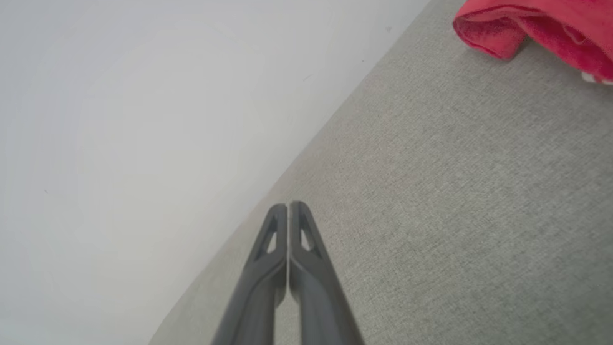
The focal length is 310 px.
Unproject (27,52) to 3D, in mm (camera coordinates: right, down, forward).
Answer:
(-405, -174, 396)

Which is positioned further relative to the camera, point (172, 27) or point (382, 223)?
point (172, 27)

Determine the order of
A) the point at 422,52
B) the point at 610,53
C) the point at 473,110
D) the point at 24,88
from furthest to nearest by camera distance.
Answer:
the point at 24,88 → the point at 422,52 → the point at 473,110 → the point at 610,53

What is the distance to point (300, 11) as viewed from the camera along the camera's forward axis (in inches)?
18.93

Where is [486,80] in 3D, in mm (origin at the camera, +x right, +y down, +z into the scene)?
(129, -66, 225)

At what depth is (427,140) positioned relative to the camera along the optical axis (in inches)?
9.47

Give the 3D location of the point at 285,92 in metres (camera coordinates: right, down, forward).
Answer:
(-0.037, -0.141, 0.531)

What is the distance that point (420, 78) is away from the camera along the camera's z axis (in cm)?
29.0

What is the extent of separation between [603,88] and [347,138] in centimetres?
20.7

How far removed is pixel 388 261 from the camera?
214 millimetres

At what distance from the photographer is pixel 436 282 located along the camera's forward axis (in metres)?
0.18

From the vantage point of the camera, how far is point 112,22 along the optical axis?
415mm

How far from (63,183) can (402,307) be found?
0.59 m

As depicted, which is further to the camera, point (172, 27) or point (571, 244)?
point (172, 27)

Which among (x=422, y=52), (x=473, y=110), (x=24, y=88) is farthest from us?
(x=24, y=88)

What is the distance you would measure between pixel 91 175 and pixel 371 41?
548mm

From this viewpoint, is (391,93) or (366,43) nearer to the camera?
(391,93)

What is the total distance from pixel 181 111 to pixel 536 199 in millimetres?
488

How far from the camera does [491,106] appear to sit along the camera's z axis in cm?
21.1

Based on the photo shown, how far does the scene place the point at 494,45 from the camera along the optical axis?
21.4 centimetres

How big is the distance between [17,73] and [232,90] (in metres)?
0.32

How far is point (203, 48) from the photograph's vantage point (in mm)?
468

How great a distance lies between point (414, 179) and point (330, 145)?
0.494 ft
